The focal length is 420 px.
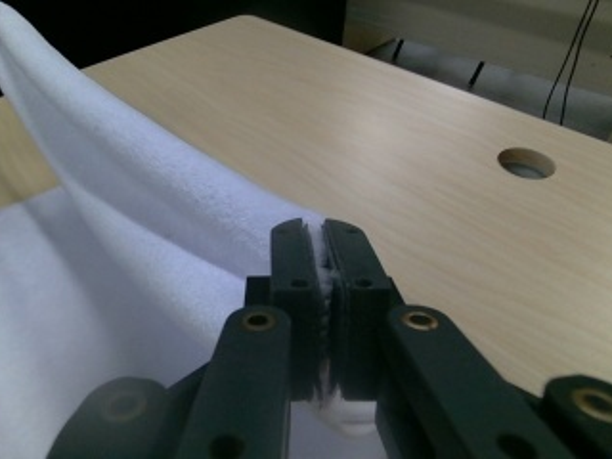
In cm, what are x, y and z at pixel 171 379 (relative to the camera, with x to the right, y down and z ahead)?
(-8.5, 9.4, 25.5)

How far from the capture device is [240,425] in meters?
0.049

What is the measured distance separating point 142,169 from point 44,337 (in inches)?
7.60

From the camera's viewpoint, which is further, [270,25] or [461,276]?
[270,25]

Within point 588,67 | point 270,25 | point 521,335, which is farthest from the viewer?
point 588,67

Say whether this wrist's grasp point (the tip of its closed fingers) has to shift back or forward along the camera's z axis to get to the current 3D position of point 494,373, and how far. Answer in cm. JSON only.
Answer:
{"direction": "back", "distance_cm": 5.4}

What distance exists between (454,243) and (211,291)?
0.243 metres

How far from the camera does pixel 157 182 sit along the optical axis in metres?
0.157

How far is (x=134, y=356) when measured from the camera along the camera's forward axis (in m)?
0.266

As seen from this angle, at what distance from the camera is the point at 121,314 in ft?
0.952

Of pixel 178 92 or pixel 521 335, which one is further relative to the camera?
pixel 178 92

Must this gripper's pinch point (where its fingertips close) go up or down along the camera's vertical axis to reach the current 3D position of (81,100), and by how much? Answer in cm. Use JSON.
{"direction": "up", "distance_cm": 6.5}

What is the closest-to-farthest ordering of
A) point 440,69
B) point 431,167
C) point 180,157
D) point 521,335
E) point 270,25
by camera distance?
point 180,157 → point 521,335 → point 431,167 → point 270,25 → point 440,69

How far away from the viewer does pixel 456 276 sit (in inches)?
12.41

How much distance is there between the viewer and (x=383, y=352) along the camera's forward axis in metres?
0.077

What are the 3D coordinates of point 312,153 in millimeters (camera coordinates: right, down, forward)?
(6, -77, 426)

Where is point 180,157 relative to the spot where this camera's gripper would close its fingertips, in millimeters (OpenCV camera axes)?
(-49, -34, 45)

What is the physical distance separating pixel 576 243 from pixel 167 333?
1.031 feet

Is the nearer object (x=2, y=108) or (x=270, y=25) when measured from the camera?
(x=2, y=108)

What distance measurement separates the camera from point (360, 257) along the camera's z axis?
9.1 cm

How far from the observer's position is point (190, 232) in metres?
0.152

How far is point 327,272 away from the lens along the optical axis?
0.305ft

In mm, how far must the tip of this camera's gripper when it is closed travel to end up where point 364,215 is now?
255

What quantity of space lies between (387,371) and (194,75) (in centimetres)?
56.8

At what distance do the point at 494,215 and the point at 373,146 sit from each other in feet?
0.446

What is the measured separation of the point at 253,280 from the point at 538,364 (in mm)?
246

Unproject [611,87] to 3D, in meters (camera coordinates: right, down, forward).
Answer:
(0.899, -0.422, 1.288)
